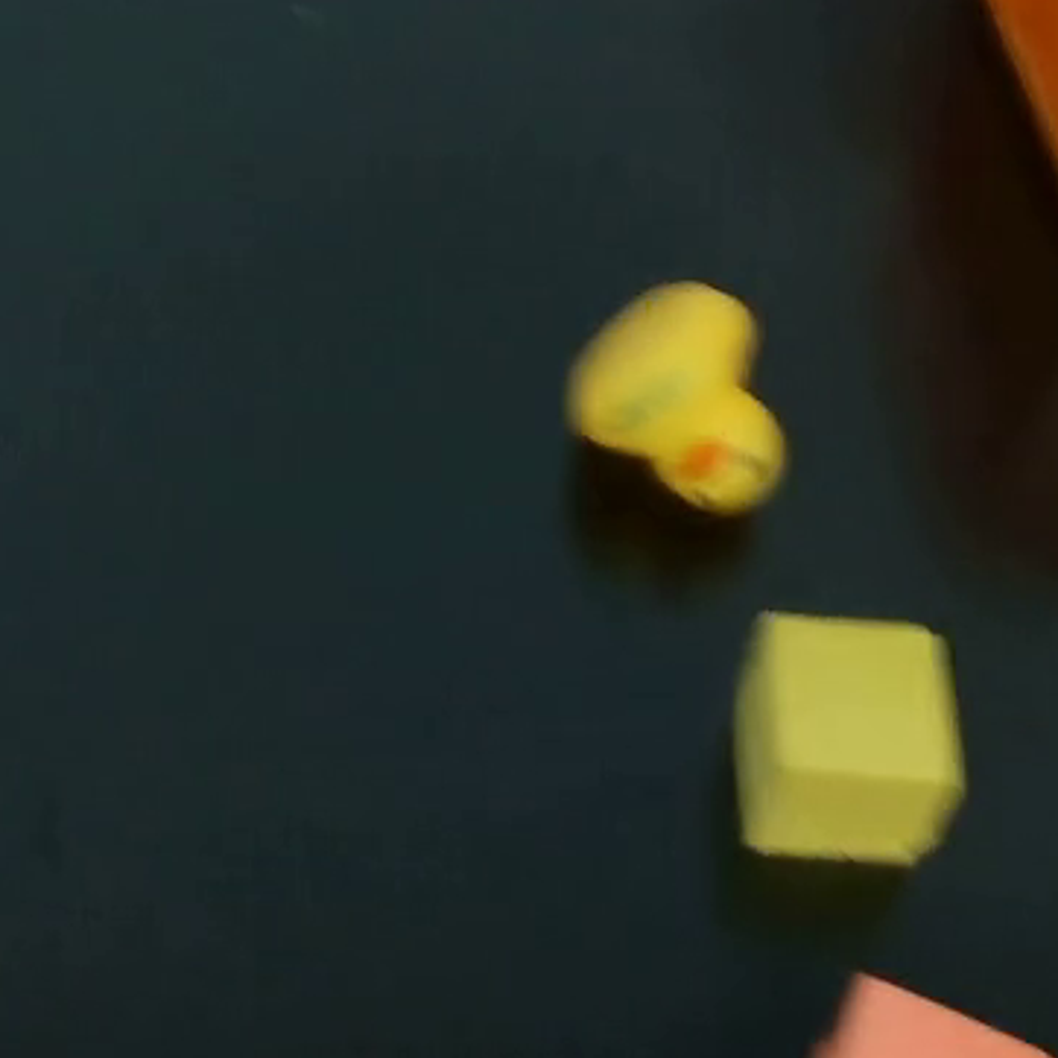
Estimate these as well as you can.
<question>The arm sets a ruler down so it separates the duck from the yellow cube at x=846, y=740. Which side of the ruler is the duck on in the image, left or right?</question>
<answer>left</answer>
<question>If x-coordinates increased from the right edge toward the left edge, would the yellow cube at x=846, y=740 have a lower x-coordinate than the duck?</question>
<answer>yes</answer>
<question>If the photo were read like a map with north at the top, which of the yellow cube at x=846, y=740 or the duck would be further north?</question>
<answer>the duck</answer>
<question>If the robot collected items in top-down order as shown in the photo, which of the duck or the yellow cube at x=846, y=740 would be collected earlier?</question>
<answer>the duck</answer>
